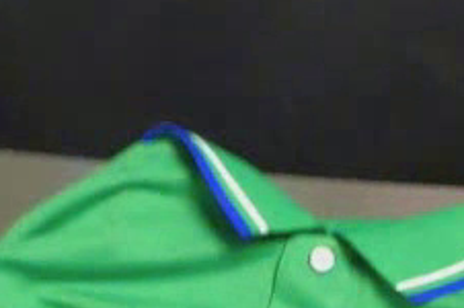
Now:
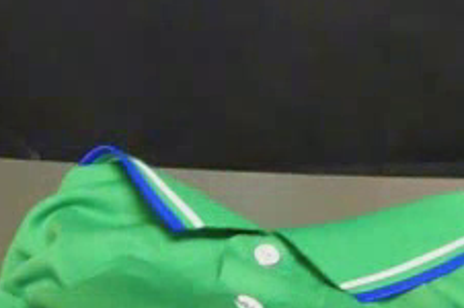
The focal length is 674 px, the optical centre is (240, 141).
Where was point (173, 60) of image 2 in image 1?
[178, 75]
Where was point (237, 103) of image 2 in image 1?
[237, 122]
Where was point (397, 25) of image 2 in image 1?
[403, 52]
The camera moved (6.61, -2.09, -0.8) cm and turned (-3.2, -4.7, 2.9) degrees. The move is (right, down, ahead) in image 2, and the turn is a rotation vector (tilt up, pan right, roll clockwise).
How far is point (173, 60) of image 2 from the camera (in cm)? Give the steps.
Same point in image 1: (178, 75)
Lens distortion: too large to triangulate
Depth by eye ≈ 80.0 cm
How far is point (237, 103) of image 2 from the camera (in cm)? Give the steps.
Same point in image 1: (237, 122)
Lens distortion: too large to triangulate
Depth by eye ≈ 83.3 cm
